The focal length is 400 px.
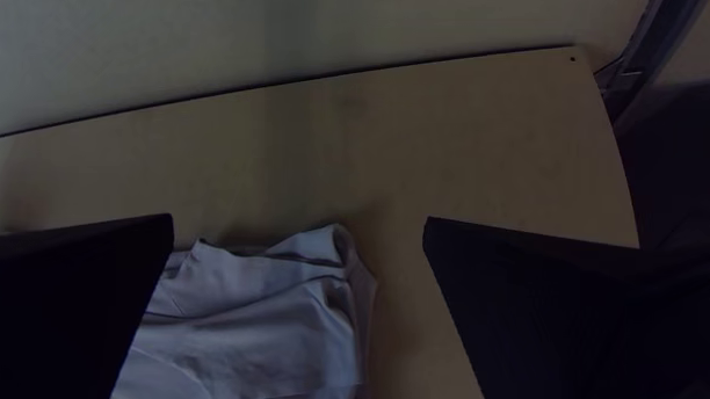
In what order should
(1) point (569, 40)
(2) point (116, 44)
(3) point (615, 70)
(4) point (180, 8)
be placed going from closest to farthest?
(4) point (180, 8) < (2) point (116, 44) < (1) point (569, 40) < (3) point (615, 70)

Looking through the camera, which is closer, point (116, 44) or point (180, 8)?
point (180, 8)

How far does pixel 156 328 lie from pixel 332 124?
32.0 centimetres

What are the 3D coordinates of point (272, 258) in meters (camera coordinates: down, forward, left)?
(0.061, 0.401, 0.083)

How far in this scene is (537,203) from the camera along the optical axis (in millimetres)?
393

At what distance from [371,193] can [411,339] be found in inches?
6.28

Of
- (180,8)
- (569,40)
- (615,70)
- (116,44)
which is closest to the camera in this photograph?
(180,8)

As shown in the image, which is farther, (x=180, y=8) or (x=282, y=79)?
(x=282, y=79)

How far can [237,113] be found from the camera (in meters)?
0.481

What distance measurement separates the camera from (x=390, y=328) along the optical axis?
15.20 inches

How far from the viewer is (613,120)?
2.140ft

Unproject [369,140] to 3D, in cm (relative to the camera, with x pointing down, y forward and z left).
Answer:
(-6.5, 44.3, -1.6)

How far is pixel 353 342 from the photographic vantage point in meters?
0.376

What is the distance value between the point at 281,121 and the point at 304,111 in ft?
0.099

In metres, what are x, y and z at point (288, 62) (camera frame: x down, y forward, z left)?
(-0.167, 0.460, 0.080)

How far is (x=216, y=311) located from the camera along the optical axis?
0.406 m

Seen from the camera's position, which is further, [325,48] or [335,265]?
[325,48]

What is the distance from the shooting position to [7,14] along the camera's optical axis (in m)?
0.308

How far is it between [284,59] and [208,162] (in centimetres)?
15.9

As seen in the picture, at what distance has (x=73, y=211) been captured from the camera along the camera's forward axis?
0.482 meters

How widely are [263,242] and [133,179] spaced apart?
215mm

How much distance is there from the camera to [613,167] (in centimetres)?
38.6

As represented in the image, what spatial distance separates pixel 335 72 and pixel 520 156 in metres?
0.247
